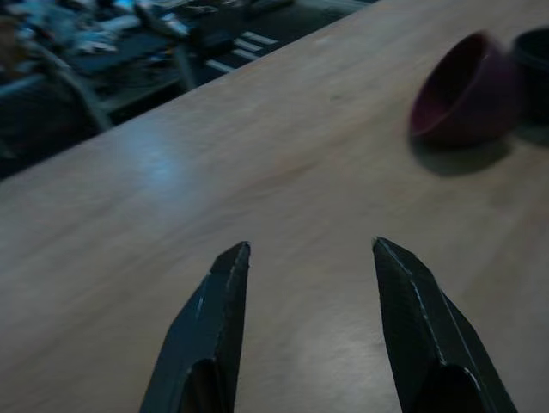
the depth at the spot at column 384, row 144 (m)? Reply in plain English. Around 0.284 m.
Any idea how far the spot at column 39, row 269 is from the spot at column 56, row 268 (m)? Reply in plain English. Estimated: 0.013 m.
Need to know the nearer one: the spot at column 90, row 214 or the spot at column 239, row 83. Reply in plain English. the spot at column 90, row 214
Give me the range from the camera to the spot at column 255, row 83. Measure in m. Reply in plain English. Around 0.398 m.
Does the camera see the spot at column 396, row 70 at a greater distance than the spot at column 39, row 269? Yep.
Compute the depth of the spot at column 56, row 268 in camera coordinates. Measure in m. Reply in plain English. The camera is 0.242 m from the spot at column 56, row 268.
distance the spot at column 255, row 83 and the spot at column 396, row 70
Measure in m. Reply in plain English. The distance is about 0.154 m.
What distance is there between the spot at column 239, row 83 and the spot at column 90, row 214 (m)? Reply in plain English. Around 0.221 m, point to point.
